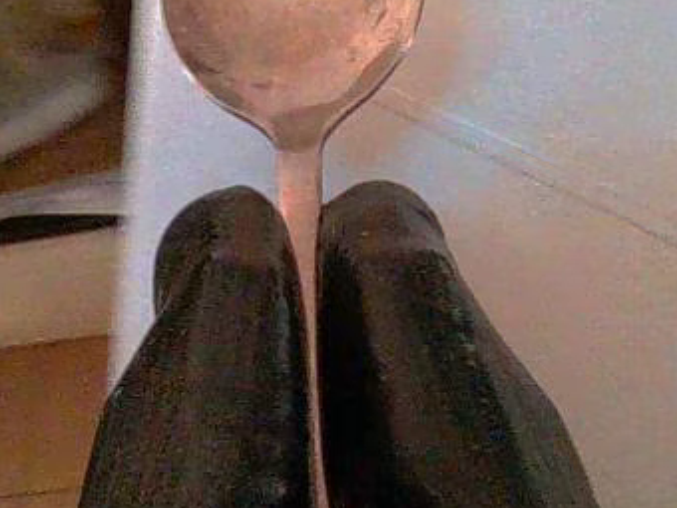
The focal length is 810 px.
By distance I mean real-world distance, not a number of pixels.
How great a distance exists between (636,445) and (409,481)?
0.187 ft

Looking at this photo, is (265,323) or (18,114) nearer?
(265,323)

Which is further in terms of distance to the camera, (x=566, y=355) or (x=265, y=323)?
(x=566, y=355)

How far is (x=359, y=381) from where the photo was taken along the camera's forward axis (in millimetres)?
72

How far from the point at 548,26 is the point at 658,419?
84 millimetres

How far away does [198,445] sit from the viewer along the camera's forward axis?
0.061 meters

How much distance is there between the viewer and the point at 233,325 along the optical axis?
6.9 cm

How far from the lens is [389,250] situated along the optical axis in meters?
0.081

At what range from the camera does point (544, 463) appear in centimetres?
6.6

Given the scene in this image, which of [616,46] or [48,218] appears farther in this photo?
[48,218]

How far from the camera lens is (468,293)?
7.9cm

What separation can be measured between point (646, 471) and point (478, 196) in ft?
0.159

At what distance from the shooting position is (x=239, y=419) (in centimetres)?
6.3

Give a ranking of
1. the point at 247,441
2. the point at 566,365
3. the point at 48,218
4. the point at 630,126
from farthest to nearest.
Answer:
the point at 48,218
the point at 630,126
the point at 566,365
the point at 247,441

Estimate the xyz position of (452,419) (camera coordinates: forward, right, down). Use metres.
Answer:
(0.065, 0.009, 0.013)

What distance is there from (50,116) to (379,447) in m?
0.832

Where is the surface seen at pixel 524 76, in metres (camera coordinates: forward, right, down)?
(0.154, 0.034, -0.033)

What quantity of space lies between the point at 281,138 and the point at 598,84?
65 millimetres

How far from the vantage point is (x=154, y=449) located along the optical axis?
2.41 inches

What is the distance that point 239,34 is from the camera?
0.393 ft

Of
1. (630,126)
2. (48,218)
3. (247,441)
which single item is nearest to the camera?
(247,441)

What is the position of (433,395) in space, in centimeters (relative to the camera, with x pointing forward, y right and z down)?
(6.7, 0.7, 1.1)

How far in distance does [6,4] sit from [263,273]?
905 mm
